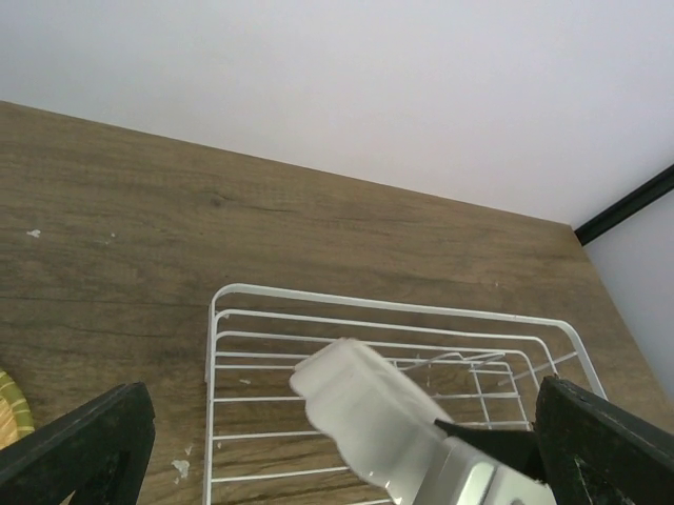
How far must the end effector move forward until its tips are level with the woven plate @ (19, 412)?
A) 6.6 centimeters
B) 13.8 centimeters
B)
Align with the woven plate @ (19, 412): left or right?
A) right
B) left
B)
